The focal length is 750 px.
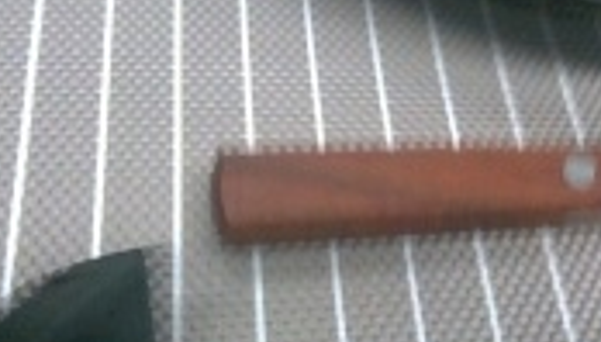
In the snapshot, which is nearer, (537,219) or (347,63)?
(537,219)

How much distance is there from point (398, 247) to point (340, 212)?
1.5cm

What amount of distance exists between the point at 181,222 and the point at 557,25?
9.1 centimetres

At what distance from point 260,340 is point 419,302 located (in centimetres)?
2.7

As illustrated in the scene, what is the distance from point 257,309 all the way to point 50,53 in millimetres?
67

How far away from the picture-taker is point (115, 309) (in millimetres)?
81

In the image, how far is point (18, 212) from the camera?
0.450ft

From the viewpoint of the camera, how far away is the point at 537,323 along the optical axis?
0.12 meters

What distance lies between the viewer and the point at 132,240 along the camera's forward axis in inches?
5.27

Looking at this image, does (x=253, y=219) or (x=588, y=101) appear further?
(x=588, y=101)

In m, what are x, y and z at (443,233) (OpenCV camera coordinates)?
(0.026, 0.011, 0.133)

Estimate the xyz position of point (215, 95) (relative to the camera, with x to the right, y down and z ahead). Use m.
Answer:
(-0.015, -0.014, 0.152)

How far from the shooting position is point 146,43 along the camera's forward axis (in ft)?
0.52

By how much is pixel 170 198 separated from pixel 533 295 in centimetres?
6.6

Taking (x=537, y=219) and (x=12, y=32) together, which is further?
(x=12, y=32)

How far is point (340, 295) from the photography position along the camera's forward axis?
0.416 feet

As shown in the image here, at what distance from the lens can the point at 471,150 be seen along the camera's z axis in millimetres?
130

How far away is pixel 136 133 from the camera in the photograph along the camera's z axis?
0.481ft

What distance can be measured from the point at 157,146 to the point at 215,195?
0.02m

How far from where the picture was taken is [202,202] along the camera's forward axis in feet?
0.45

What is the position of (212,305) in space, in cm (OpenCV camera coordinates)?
(-1.4, 2.2, 12.6)
